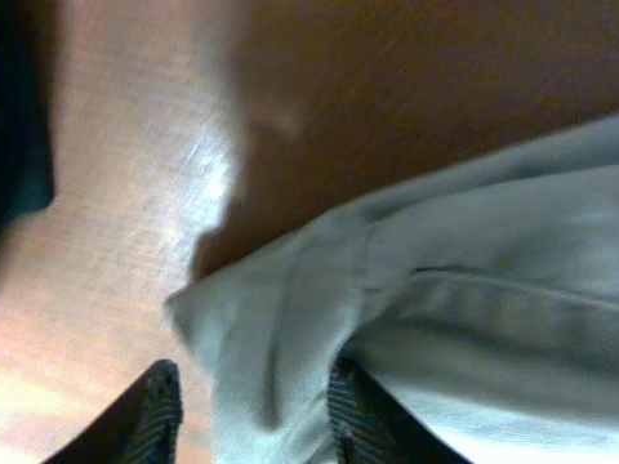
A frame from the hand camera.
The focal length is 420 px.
Which side of centre would the white garment @ column 476, row 279 appear on in a copy of this photo wrongly mirrored left-to-right once, left or right?
[1] right
[2] left
[2]

Suppose the image is mirrored so that its top and bottom trade places. Is the white garment @ column 476, row 279 then on the right or left side?
[1] right
[2] left
[1]

